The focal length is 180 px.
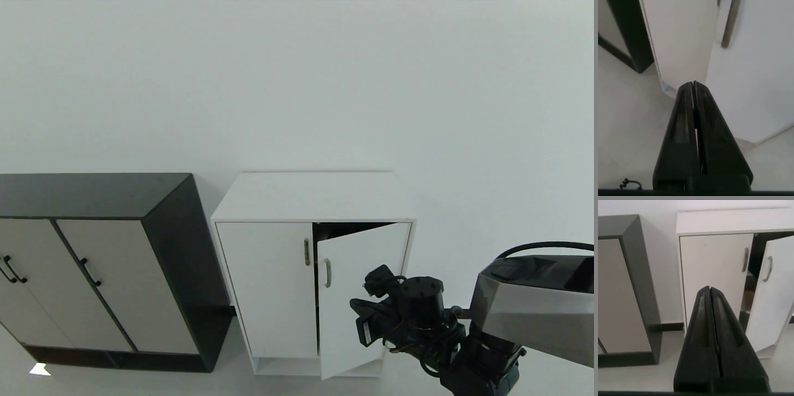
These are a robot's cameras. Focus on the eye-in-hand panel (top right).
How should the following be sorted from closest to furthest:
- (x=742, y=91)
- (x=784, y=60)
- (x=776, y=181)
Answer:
(x=784, y=60), (x=742, y=91), (x=776, y=181)

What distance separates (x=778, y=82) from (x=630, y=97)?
909 millimetres

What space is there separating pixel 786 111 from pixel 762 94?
0.075 metres

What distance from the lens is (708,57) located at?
482 millimetres

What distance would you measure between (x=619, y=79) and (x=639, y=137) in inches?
16.67

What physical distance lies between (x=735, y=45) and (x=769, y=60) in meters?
0.077

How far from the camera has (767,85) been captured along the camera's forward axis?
1.435 ft

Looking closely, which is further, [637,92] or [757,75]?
[637,92]

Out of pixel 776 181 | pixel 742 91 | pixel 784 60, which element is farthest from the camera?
pixel 776 181

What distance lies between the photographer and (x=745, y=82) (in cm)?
47.6

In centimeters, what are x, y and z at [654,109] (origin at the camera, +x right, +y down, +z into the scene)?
(-25.1, 7.1, 106.1)

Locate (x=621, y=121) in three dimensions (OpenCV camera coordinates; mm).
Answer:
(-446, 142, 1028)

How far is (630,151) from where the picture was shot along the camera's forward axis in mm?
957

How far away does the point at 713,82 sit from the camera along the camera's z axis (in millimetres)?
562

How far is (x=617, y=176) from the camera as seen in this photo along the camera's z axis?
0.901 m

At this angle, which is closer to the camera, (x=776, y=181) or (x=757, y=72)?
(x=757, y=72)

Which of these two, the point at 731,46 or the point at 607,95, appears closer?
the point at 731,46

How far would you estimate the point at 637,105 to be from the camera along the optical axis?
107.2 cm

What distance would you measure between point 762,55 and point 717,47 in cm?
10.5

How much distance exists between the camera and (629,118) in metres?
1.036

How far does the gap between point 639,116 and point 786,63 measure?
871 millimetres

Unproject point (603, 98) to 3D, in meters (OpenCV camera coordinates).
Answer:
(-0.595, 0.006, 1.089)

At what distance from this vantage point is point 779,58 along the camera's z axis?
362 mm
